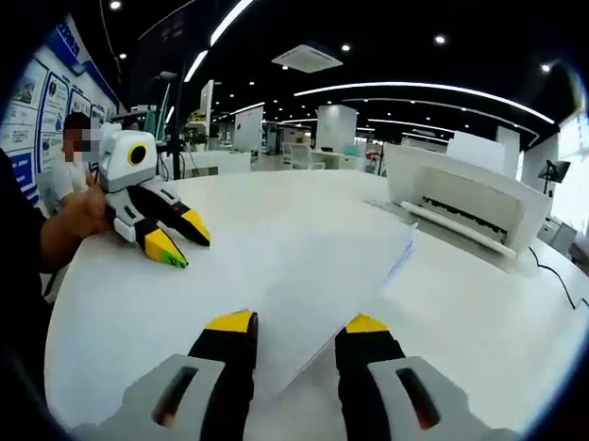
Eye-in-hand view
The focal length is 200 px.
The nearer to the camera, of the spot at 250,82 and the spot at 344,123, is the spot at 250,82.
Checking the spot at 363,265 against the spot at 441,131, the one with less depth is the spot at 363,265.
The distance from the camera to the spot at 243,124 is two hundred sixty-four centimetres.
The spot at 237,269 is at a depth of eighteen centimetres.
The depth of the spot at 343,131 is five hundred thirty-nine centimetres.
